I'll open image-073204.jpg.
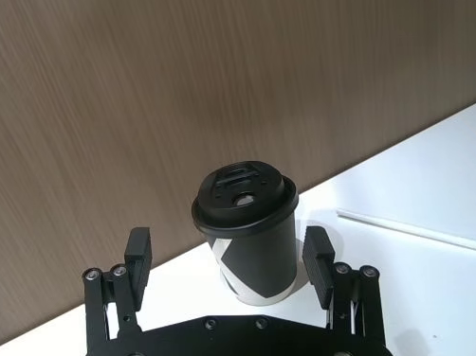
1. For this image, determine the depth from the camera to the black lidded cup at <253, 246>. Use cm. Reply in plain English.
Depth: 29.1 cm.
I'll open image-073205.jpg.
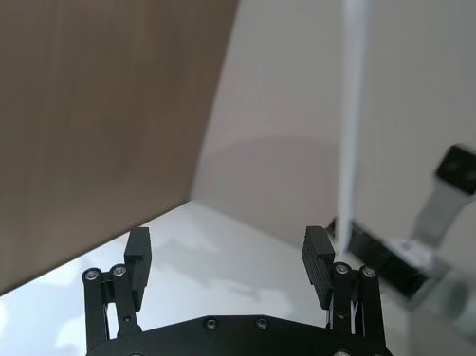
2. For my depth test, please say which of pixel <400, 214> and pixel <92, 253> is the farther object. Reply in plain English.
Pixel <400, 214> lies farther out.
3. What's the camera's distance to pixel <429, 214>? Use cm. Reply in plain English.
40.6 cm or so.
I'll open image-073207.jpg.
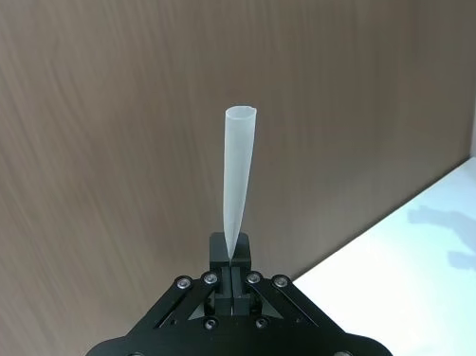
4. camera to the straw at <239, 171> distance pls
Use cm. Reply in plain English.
It's about 15.4 cm away.
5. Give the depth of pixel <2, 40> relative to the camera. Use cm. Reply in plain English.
Pixel <2, 40> sits about 25.7 cm away.
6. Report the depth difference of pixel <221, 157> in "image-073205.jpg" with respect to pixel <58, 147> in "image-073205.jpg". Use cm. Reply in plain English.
By about 39.7 cm.
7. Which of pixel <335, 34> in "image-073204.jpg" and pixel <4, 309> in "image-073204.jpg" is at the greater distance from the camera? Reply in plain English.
Pixel <335, 34> in "image-073204.jpg" is the farther one.
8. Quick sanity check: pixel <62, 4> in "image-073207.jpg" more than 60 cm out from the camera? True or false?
false
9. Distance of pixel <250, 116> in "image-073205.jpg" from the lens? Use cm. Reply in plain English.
The camera is 80.4 cm from pixel <250, 116> in "image-073205.jpg".
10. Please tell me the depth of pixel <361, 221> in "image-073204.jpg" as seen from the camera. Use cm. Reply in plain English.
Roughly 40.8 cm.
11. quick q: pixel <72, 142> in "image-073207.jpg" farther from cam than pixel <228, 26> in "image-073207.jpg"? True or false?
false
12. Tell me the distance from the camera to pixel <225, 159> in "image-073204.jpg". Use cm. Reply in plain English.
About 41.4 cm.
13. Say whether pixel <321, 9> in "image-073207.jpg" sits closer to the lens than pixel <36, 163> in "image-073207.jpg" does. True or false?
false
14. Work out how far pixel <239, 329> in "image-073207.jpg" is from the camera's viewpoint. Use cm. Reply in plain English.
It's roughly 13.2 cm from the lens.
